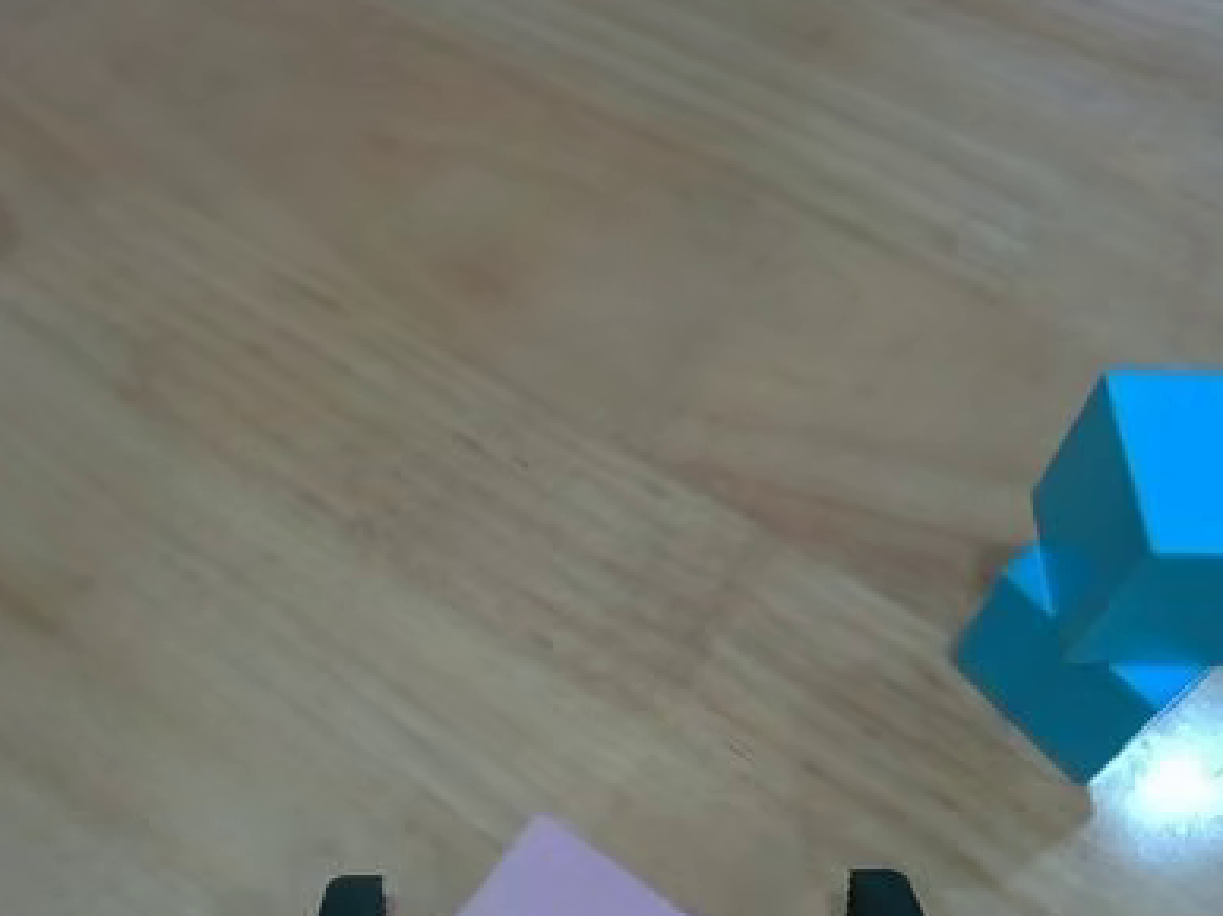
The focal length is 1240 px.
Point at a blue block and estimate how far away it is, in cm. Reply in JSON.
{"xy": [1202, 510], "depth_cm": 15.7}
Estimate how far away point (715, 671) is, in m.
0.21
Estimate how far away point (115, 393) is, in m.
0.24
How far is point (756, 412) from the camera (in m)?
0.24
